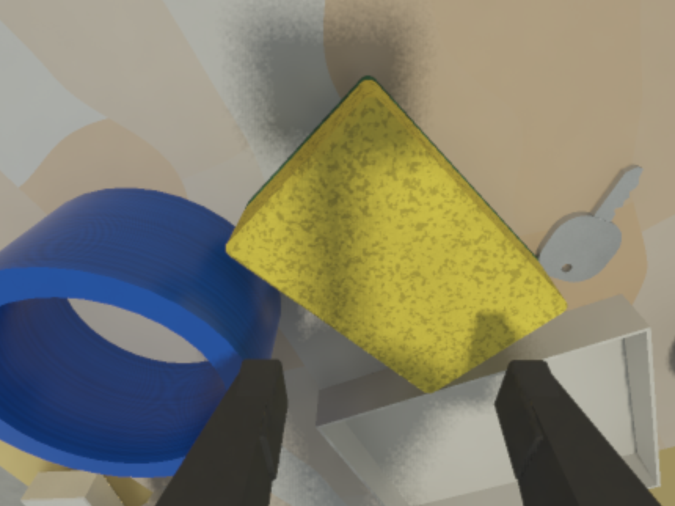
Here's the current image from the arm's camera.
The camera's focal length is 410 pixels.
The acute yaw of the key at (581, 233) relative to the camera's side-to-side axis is 73°.
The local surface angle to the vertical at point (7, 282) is 90°.
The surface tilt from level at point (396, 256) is 0°.
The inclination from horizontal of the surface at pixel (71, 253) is 90°.
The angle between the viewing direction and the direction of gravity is 32°.
